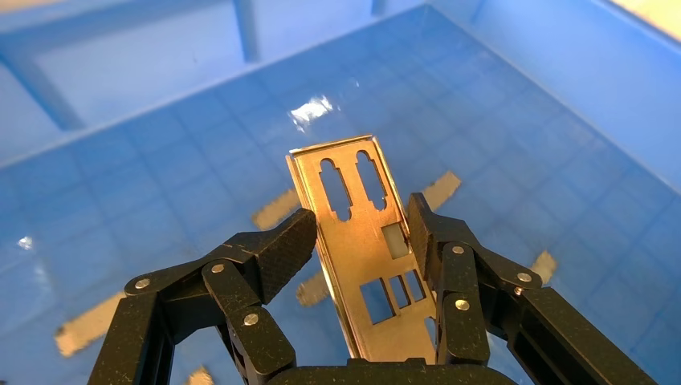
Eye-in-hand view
What's nearer the camera in this picture, pixel (563, 130) or pixel (614, 310)? -> pixel (614, 310)
From where this photo was taken, how far away is pixel (458, 46), in cm? Round it. -> 30 centimetres
At what distance from the camera does pixel (176, 281) appear, in cm? Round it. -> 10 centimetres
